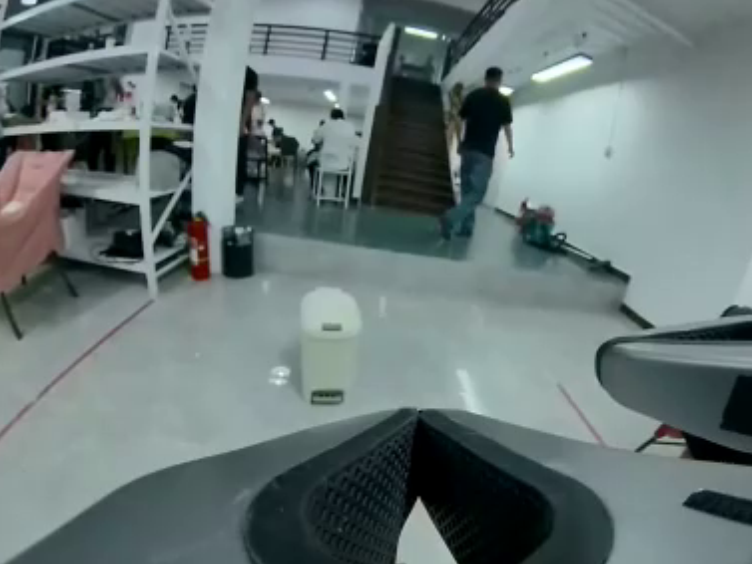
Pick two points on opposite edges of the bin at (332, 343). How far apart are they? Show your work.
Actual size ≈ 20.2 cm
Opposite edges: (300, 345), (358, 345)
Size in pixels = 358 − 300 = 58 px
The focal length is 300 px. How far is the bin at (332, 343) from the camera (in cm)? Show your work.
Depth = focal length × actual size ÷ size in pixels = 300 × 20.2 ÷ 58 = 104.5 cm
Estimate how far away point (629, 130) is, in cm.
267.9
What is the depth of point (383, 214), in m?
3.431
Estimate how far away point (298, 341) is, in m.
1.457
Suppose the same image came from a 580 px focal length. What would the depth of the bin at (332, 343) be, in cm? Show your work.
Depth = focal length × actual size ÷ size in pixels = 580 × 20.2 ÷ 58 = 202.0 cm
